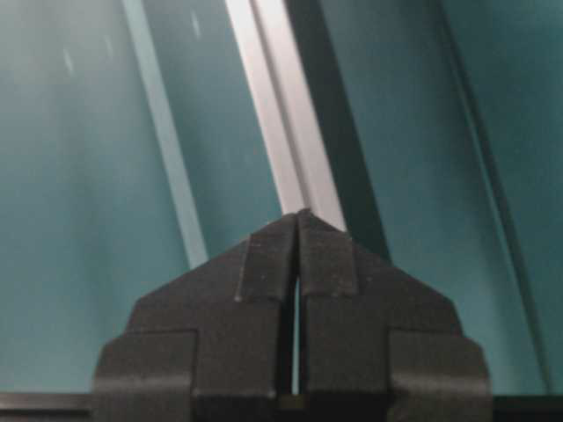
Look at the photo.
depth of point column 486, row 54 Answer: roughly 347 mm
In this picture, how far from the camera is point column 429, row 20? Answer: roughly 351 mm
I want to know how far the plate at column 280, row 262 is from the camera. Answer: not found
